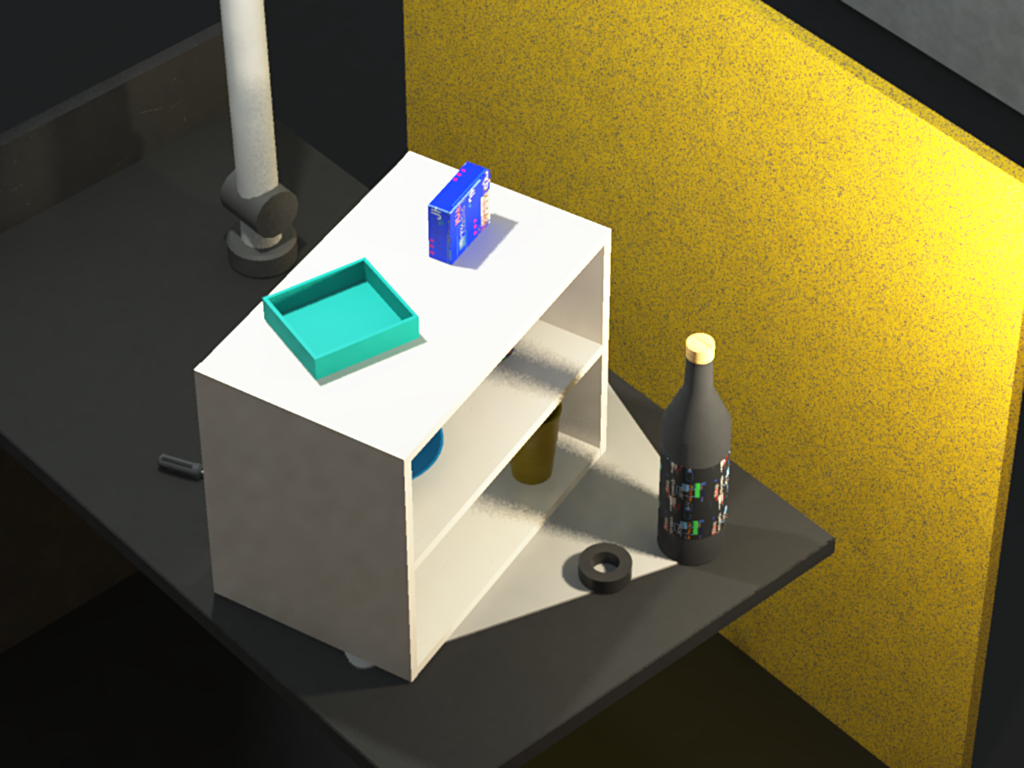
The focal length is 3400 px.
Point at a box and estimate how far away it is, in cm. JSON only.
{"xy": [458, 213], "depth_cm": 362.3}
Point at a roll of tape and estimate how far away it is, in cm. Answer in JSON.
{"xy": [603, 578], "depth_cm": 375.2}
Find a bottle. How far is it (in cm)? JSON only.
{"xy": [694, 463], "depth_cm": 368.5}
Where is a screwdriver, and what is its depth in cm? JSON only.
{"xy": [180, 465], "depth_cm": 389.2}
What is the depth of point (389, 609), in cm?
360.8
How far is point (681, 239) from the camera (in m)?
4.292
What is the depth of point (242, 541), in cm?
367.7
